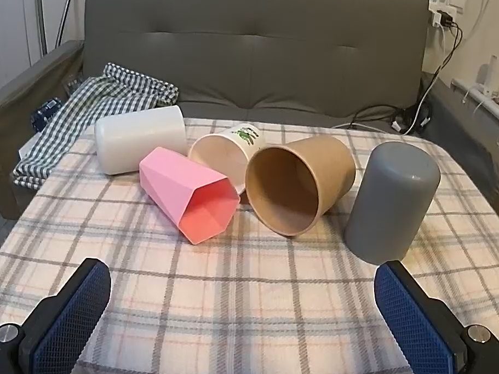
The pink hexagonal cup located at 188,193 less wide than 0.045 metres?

No

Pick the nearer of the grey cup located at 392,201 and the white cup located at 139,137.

The grey cup

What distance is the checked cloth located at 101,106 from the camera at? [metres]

0.867 metres

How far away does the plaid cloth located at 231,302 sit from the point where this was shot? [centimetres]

25.5 centimetres

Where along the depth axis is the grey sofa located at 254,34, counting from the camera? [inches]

38.8 inches

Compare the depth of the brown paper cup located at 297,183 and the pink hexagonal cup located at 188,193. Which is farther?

The brown paper cup

